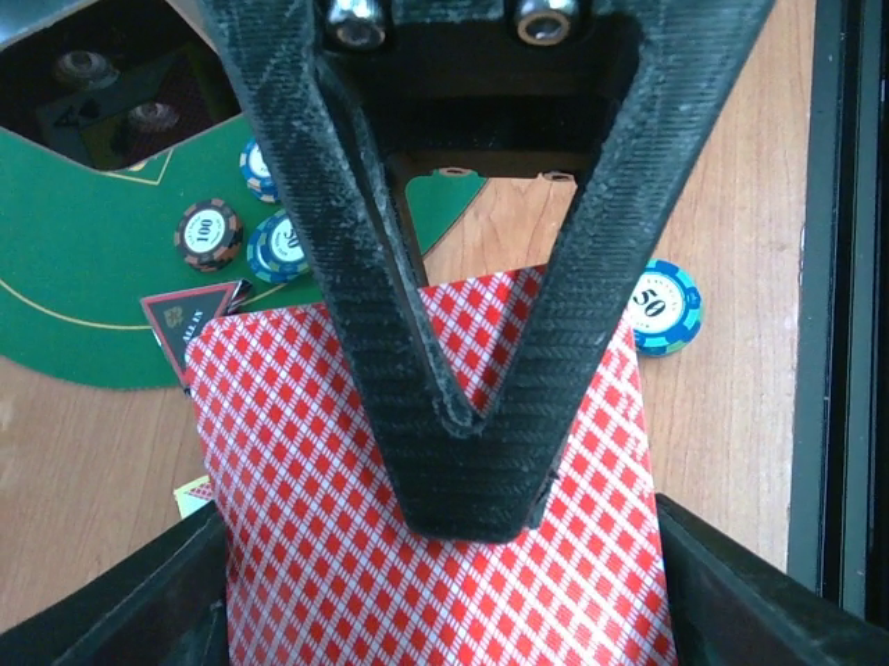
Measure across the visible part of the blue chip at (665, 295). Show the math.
Real span ≈ 4.1 cm
Endpoints: (665, 261), (665, 354)
Span in the image = 354 - 261 = 93 px
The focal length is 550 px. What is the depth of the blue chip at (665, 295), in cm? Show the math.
Distance = focal length * real span / span in the image = 550 * 4.1 / 93 = 24.2 cm
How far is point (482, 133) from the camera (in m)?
0.09
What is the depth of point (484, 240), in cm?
27.9
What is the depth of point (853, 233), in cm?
25.0
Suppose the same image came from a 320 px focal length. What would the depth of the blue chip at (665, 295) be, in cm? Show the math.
Distance = focal length * real span / span in the image = 320 * 4.1 / 93 = 14.1 cm
